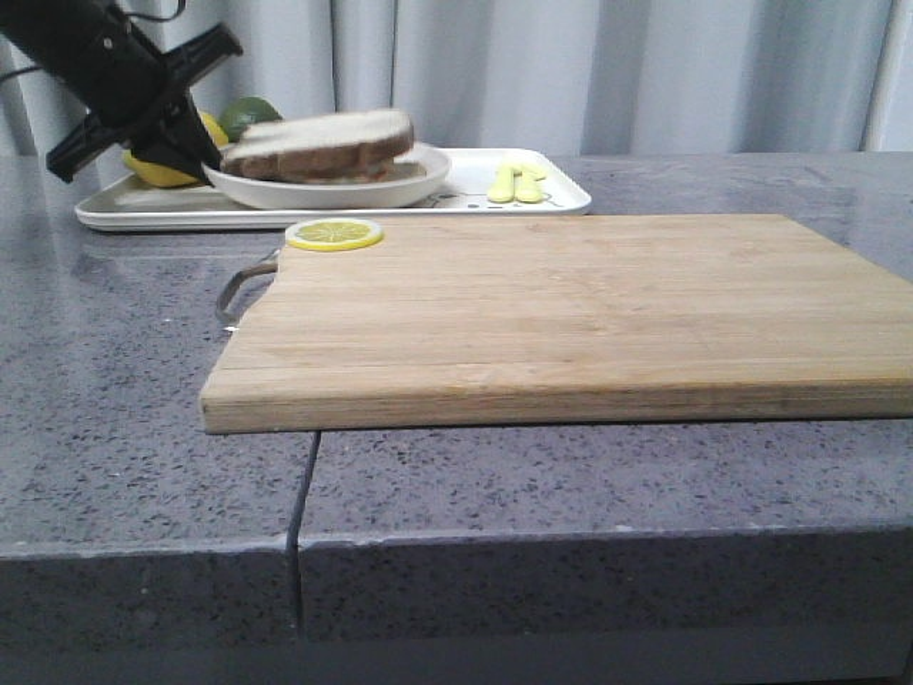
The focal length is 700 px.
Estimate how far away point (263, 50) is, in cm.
76.3
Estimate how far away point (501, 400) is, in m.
0.26
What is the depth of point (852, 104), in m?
0.80
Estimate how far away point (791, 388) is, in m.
0.26
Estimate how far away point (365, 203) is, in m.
0.49
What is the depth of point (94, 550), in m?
0.20
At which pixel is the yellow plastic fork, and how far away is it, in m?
(500, 191), 0.563 m
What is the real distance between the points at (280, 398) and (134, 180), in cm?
43.7
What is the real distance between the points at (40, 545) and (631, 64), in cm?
81.8
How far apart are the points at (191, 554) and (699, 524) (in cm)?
15.0
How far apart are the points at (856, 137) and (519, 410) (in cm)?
76.4
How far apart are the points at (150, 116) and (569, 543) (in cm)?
42.8
